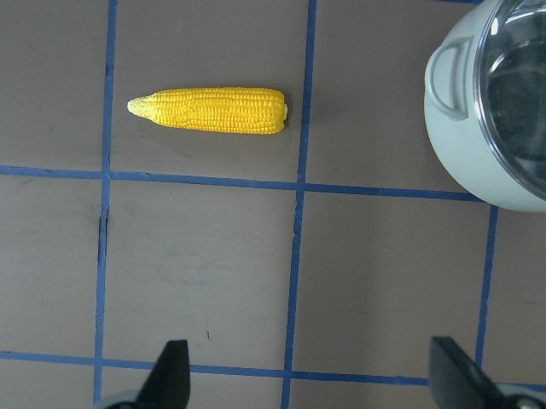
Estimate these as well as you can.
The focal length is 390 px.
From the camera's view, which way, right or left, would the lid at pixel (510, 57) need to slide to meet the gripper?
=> Left
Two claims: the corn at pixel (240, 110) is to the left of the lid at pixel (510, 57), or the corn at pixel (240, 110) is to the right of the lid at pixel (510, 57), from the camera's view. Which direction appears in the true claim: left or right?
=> Left
